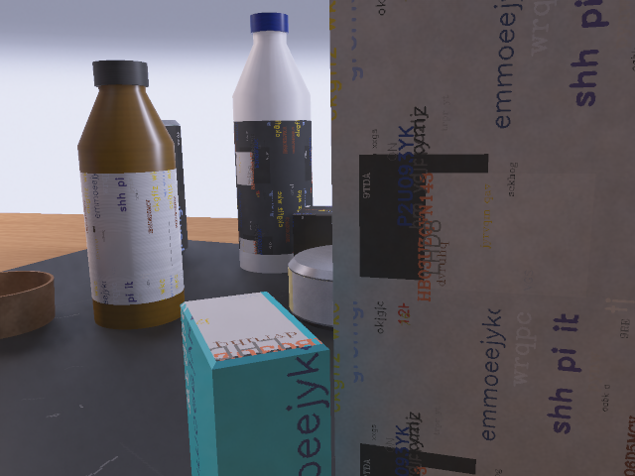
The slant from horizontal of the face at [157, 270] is 90°.
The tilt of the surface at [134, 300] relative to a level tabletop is 89°.
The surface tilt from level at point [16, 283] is 86°.
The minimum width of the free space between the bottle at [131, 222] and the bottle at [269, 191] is 0.090 metres.
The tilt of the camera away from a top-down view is 79°.
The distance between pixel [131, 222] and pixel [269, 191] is 0.139 metres.
